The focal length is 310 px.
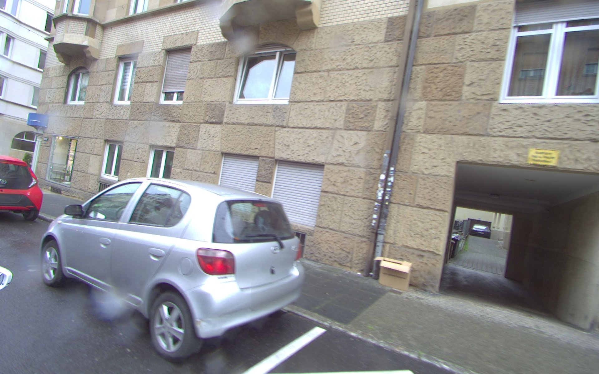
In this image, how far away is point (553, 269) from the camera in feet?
25.4

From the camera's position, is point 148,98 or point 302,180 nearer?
point 302,180

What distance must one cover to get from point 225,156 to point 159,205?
18.1ft

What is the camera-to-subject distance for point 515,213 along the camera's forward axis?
12777 millimetres

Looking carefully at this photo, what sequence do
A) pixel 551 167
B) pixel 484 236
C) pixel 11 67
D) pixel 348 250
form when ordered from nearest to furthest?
pixel 551 167 → pixel 348 250 → pixel 11 67 → pixel 484 236

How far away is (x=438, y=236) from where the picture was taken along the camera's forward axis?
5644 millimetres

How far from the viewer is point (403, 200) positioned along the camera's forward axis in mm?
6029

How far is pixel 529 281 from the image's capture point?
10715mm

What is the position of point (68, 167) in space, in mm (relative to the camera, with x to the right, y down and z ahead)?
(-10889, -1239, 14427)

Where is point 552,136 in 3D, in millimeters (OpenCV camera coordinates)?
(4043, -904, 4952)

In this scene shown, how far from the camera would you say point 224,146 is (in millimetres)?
8616

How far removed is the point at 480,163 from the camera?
5431 millimetres

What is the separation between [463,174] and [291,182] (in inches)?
157

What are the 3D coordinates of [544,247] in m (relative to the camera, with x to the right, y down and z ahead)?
(7.21, 1.50, 9.09)

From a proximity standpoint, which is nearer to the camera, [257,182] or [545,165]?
[545,165]

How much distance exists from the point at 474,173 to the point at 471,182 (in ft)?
4.90

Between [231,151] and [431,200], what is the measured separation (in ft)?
17.3

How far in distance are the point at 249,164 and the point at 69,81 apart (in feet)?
38.1

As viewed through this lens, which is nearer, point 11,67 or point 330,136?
point 330,136

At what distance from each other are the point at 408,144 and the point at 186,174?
6.46m

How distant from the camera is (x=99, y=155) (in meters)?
12.0

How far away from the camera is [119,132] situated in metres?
11.3

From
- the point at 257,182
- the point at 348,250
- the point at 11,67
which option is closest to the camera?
the point at 348,250
